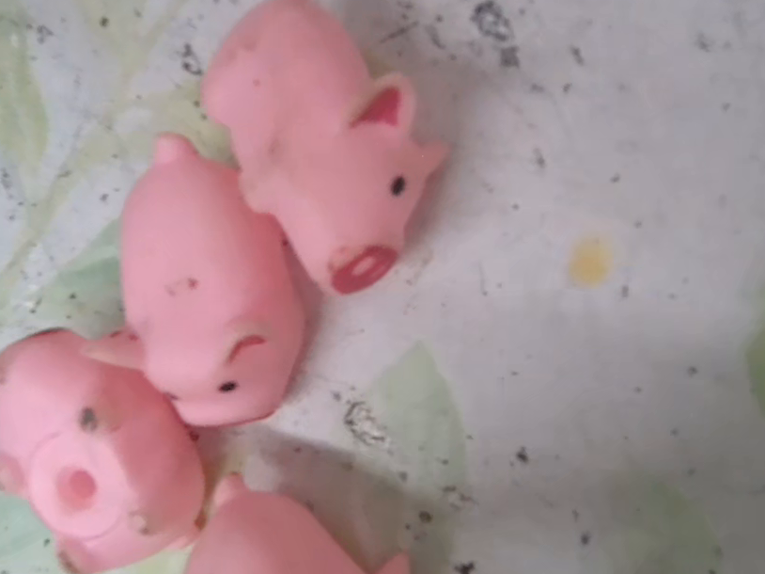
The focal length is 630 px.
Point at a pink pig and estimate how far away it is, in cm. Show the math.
Position in the image: (337, 167)
Endpoints: (233, 30), (404, 231)
Apparent size = √((404 − 233)² + (231 − 30)²) = 264 px
Real size ≈ 4.1 cm
Depth = focal length × real size ÷ apparent size = 630 × 4.1 ÷ 264 = 9.8 cm
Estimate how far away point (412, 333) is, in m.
0.124
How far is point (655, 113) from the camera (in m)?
0.111
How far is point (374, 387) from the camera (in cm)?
12.7
